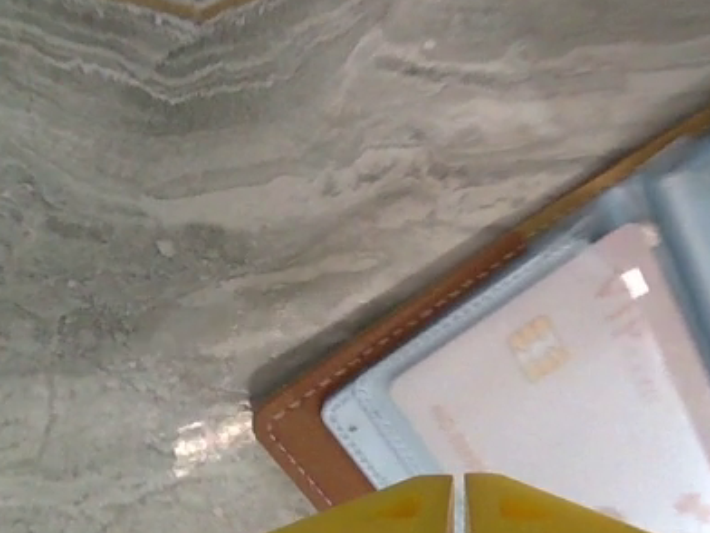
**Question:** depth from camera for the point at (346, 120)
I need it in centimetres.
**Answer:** Approximately 11.6cm.

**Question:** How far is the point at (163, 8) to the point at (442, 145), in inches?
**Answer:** Approximately 1.9in.

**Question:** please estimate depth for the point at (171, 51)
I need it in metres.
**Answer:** Approximately 0.108m.

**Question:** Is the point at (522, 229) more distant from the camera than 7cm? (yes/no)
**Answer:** Yes.

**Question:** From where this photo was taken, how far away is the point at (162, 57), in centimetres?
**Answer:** Approximately 10.8cm.

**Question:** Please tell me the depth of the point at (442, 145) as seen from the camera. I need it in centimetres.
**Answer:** Approximately 12.1cm.

